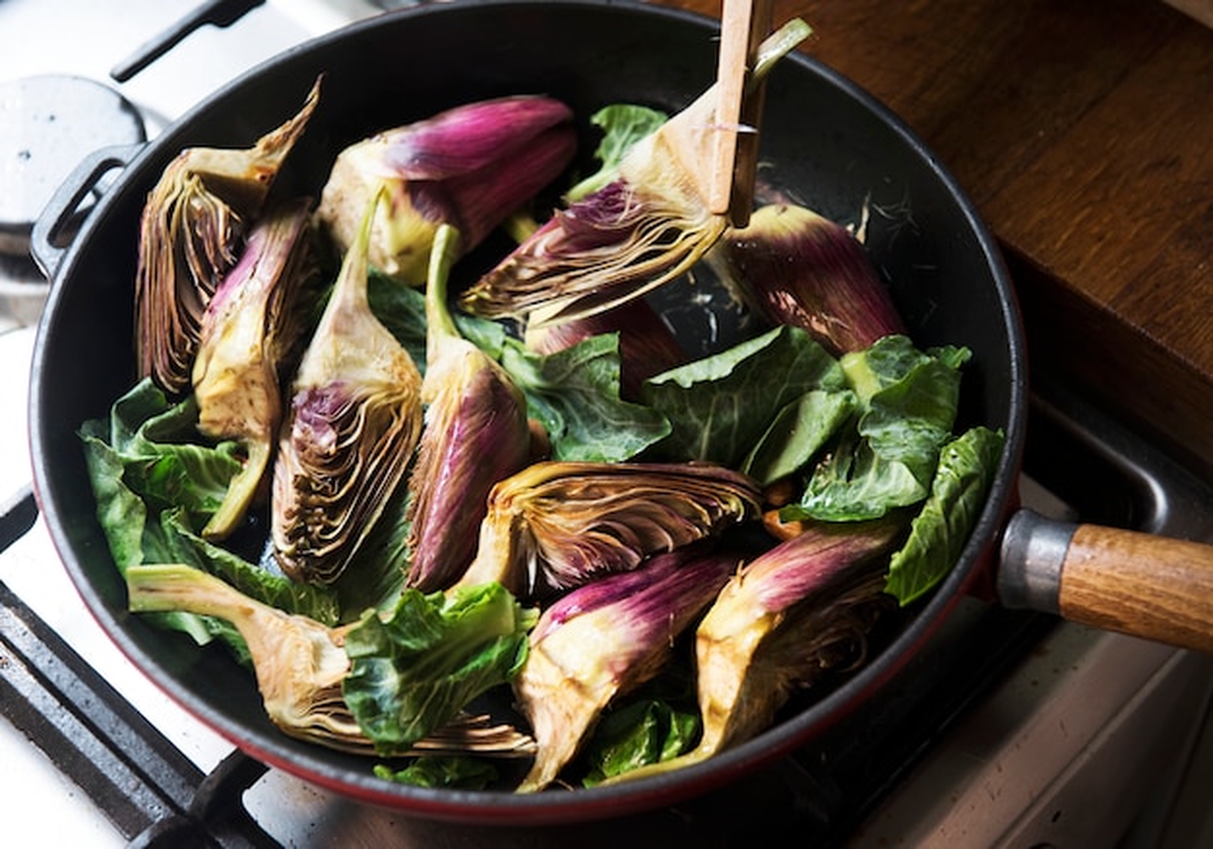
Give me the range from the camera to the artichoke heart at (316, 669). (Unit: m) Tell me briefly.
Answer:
The artichoke heart at (316, 669) sits 0.581 m from the camera.
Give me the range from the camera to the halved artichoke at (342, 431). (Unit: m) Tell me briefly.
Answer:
The halved artichoke at (342, 431) sits 0.624 m from the camera.
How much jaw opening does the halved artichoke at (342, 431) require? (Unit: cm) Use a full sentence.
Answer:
The estimated width of the halved artichoke at (342, 431) is 3.7 cm.
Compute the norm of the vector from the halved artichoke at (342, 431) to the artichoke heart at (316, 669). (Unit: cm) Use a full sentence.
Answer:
The direct distance between the halved artichoke at (342, 431) and the artichoke heart at (316, 669) works out to 7.6 cm.
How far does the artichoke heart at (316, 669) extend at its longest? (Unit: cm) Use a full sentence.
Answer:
From one end to the other, the artichoke heart at (316, 669) is roughly 11.5 cm.
